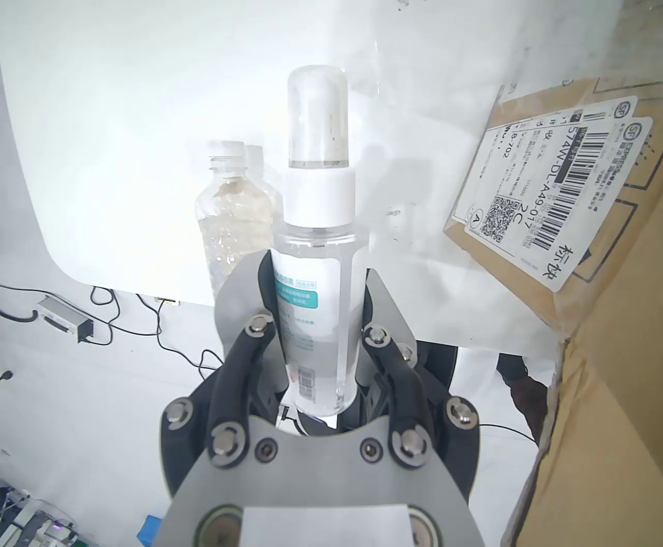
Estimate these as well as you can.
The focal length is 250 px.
Q: Using only one horizontal arrow key, which one, right or left, walks a crosshair from the small white spray bottle seen at (321, 249) onto the white label seen at (553, 173)?
A: right
Q: Filling the blank in 'the small white spray bottle seen at (321, 249) is to the ___ of the white label seen at (553, 173)', which word makes it false, left or right?
A: right
